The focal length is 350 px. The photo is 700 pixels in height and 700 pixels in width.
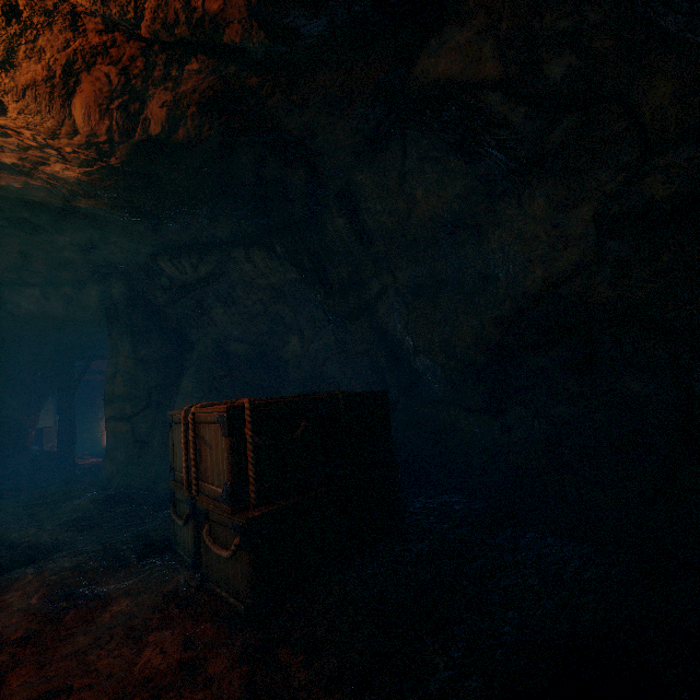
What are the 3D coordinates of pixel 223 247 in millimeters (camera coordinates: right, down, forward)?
(-2707, -2191, 7500)

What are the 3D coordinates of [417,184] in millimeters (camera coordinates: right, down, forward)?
(984, -2425, 5121)

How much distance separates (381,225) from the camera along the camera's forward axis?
598 centimetres

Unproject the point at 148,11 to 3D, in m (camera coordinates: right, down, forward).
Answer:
(-1.50, -2.52, 2.60)

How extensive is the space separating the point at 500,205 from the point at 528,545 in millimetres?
4000

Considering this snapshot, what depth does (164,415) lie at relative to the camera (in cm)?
870

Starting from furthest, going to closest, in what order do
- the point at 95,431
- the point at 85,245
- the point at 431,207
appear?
the point at 95,431, the point at 85,245, the point at 431,207

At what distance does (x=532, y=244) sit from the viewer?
4047mm

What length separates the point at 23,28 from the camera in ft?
8.89

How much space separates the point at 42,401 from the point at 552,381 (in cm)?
1636

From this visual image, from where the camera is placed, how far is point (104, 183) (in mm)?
4160

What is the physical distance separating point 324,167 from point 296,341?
4.32m

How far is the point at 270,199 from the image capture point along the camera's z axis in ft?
19.8

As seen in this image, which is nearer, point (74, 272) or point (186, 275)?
point (186, 275)

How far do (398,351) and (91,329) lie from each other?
1003 cm

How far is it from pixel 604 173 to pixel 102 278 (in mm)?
9863

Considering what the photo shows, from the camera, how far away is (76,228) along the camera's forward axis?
634 centimetres

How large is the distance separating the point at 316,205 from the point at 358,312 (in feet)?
7.35

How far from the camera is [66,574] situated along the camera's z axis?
3633mm

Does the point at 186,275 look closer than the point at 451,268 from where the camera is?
No

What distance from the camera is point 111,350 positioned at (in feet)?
29.2

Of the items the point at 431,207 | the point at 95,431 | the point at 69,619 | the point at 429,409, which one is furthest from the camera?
the point at 95,431

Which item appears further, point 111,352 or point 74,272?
point 111,352
